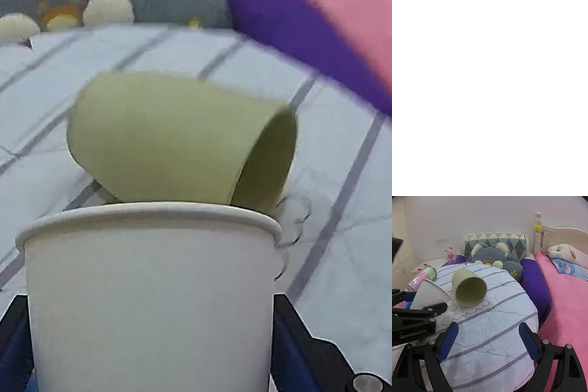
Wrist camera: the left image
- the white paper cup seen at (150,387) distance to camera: 0.081 meters
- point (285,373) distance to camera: 0.096 meters
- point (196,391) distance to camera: 0.083 meters
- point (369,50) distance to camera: 0.614 meters
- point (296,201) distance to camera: 0.237 meters
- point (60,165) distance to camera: 0.252 meters
